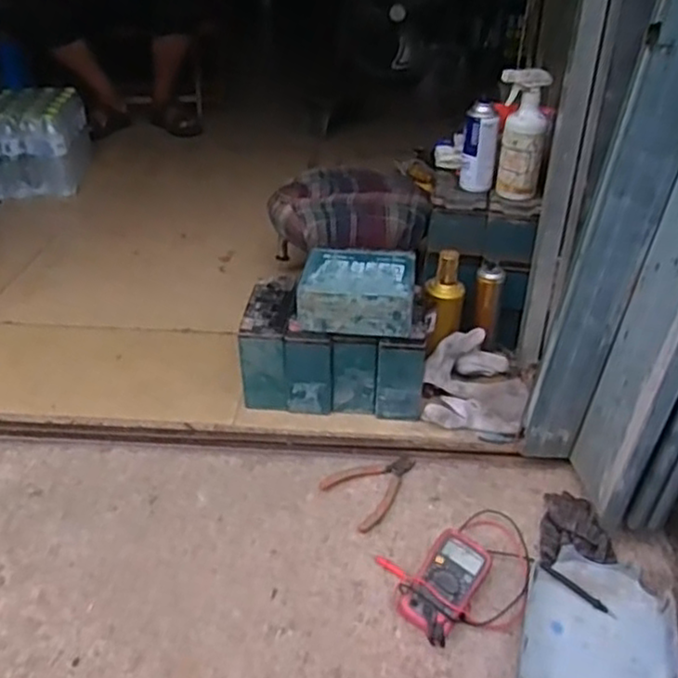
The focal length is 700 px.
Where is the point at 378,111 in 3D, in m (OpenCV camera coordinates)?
(0.147, -0.848, 2.606)

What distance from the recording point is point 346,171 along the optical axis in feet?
5.051

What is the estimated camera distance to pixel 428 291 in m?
1.256

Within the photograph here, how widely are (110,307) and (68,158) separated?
2.383 ft

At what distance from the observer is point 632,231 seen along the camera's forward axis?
34.17 inches

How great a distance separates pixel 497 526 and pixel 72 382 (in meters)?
0.782

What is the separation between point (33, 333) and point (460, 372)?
0.852 meters

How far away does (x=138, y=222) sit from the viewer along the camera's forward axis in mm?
1882

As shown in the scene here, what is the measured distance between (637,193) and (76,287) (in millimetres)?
1199

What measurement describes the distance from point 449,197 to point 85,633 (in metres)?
0.898

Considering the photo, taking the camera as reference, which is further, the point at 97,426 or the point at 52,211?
the point at 52,211

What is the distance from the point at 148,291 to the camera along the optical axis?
1552 mm

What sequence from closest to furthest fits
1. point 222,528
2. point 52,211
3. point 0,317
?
point 222,528 < point 0,317 < point 52,211

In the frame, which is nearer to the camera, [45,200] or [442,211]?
[442,211]

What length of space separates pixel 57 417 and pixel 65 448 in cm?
7.8

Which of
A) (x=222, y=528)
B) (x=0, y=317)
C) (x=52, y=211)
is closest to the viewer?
(x=222, y=528)

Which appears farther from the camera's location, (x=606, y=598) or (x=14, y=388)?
(x=14, y=388)

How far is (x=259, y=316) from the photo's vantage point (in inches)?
45.20

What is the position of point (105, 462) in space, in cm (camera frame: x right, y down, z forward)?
(-37.0, 19.6, 110.5)

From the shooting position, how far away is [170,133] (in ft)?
8.325

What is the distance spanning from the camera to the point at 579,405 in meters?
1.020

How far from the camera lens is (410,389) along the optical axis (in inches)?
45.50

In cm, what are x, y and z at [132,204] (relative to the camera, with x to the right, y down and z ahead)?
(-59.2, -38.5, 200.0)
